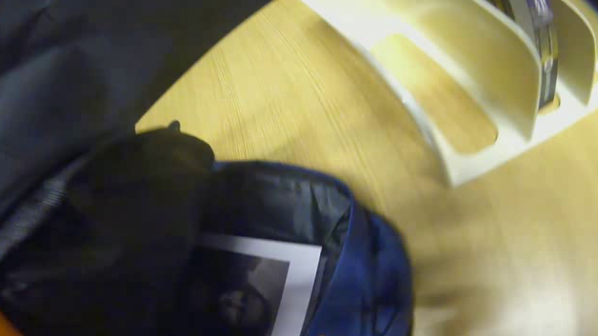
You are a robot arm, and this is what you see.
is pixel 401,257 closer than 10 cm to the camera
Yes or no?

no

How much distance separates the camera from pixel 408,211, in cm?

25.5 cm

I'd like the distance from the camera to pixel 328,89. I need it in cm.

34.4 cm

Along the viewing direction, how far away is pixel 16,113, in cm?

34.3 cm

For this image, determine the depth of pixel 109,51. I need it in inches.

15.8 in

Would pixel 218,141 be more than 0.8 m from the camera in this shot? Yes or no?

no

